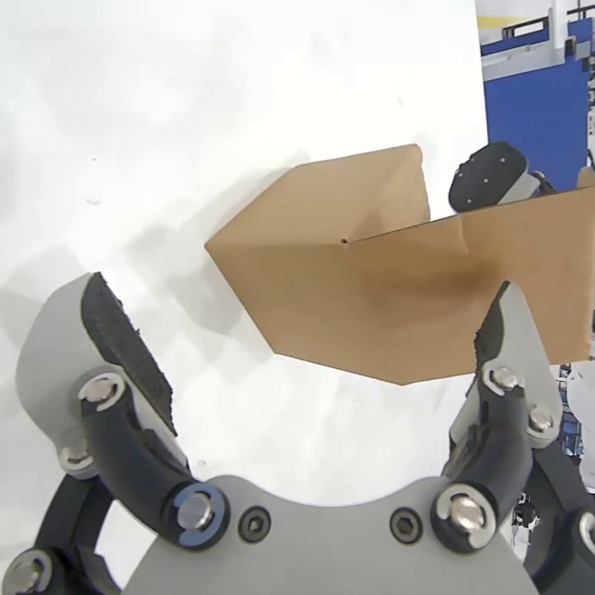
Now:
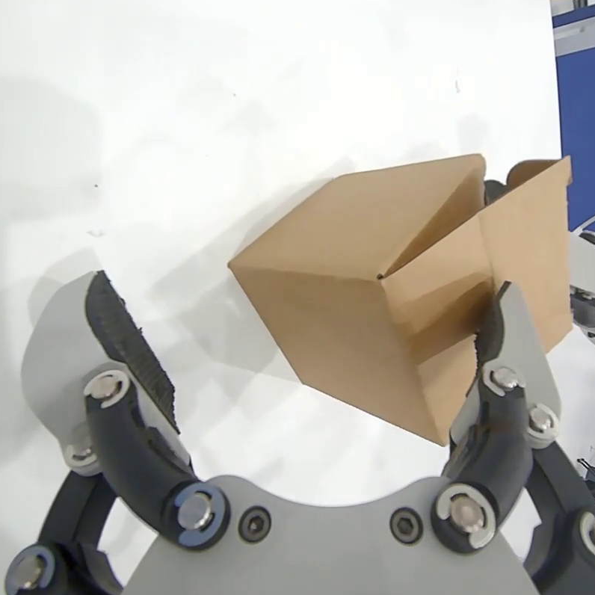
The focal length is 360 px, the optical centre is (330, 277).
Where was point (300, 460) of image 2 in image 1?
[267, 432]
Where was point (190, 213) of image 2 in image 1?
[169, 194]
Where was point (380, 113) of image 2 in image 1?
[333, 118]
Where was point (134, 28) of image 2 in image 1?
[123, 25]
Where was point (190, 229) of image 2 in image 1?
[169, 209]
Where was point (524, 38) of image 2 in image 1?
[456, 61]
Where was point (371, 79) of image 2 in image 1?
[325, 88]
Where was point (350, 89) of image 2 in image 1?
[308, 95]
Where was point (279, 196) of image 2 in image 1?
[247, 185]
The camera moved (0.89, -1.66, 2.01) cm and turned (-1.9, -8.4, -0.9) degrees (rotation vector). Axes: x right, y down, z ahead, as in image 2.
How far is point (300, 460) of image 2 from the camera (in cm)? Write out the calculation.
Match in image 1: (267, 432)
Lens distortion: small
Corrected for the turn = (267, 432) rotated by (1.9, 8.4, 0.9) degrees = (319, 415)
Shift in y = 415 - 460 = -45 px
Pixels from centre = 415 - 277 = 138 px
Depth = (focal length × move down - pixels from centre × move ahead) / shift = (360 × (-1.66) - 138 × 2.01) / (-45) = (-597.6 - 277.38) / (-45) = -874.98 / (-45) = 19.4 cm
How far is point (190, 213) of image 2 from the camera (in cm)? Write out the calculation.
Match in image 1: (169, 194)
Lens distortion: small
Corrected for the turn = (169, 194) rotated by (1.9, 8.4, 0.9) degrees = (229, 184)
Shift in x = 229 - 190 = 39 px
Pixels from centre = 229 - 330 = -101 px
Depth = (focal length × move right - pixels from centre × move ahead) / shift = (360 × 0.89 - (-101) × 2.01) / 39 = (320.4 - (-203.01)) / 39 = 523.41 / 39 = 13.4 cm
